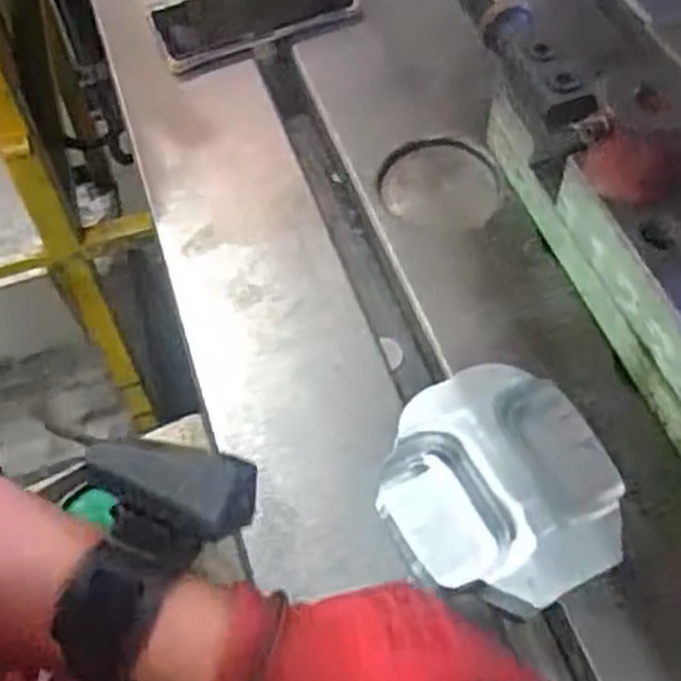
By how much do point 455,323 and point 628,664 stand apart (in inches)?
8.08

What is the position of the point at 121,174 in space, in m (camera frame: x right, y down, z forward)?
(-0.419, -0.321, 1.642)

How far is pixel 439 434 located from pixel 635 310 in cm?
13.0

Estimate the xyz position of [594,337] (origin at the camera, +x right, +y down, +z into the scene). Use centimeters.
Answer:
(15.2, -0.4, 52.9)

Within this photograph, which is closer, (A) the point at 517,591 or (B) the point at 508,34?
(A) the point at 517,591

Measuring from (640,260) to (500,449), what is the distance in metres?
0.125

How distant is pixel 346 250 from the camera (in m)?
0.621

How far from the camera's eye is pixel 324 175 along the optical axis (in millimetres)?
680

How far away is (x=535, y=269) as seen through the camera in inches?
21.95

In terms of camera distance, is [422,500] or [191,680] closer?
[191,680]

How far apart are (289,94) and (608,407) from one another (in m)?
0.350

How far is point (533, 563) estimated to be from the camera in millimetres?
422

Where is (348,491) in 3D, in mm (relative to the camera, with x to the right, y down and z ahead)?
(5, 82, 504)

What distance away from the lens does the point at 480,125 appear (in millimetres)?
618

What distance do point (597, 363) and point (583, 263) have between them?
0.060 meters

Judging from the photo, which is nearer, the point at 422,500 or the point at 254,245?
the point at 422,500

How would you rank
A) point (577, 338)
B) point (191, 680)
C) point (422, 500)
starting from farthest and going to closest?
point (577, 338)
point (422, 500)
point (191, 680)

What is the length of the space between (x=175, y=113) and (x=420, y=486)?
0.343 metres

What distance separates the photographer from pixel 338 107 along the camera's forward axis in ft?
2.125

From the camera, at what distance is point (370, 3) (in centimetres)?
68.7

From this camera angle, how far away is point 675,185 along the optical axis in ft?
1.498

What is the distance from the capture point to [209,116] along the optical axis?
639 millimetres

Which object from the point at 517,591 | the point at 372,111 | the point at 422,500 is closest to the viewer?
the point at 517,591
